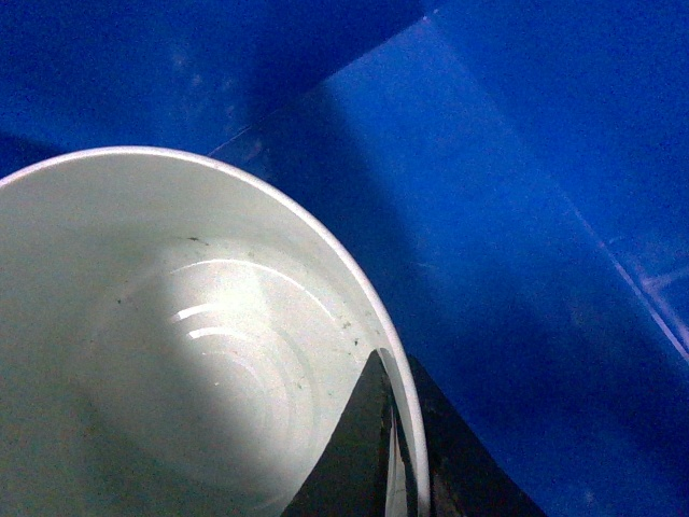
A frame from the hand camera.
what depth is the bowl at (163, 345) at Maybe 12.7 cm.
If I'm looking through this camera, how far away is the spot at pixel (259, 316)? The spot at pixel (259, 316) sits about 12.2 cm away.
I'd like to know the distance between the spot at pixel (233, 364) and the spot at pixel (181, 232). 4.0 cm
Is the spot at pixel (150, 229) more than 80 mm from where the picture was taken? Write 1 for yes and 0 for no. 1
